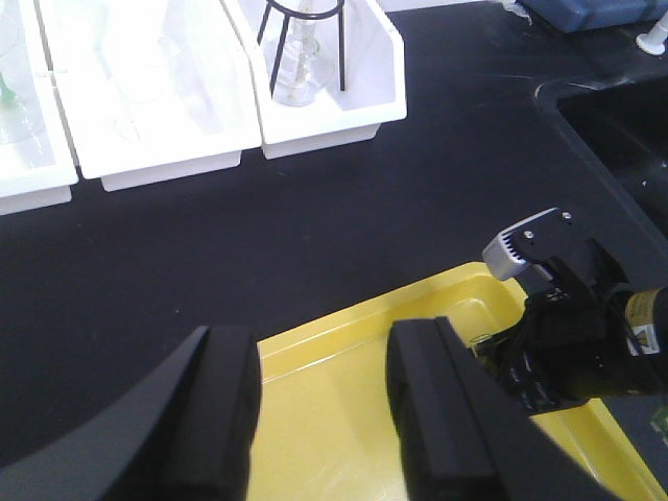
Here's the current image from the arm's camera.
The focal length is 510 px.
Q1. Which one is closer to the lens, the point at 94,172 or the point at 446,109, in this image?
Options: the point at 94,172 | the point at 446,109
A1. the point at 94,172

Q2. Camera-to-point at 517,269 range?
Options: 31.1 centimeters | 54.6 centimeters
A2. 31.1 centimeters

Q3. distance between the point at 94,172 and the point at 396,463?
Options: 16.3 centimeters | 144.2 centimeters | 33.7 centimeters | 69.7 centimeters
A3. 33.7 centimeters

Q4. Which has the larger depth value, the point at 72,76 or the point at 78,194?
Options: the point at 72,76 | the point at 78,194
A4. the point at 78,194

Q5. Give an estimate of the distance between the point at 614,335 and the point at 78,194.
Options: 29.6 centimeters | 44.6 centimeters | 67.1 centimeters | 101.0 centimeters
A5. 44.6 centimeters

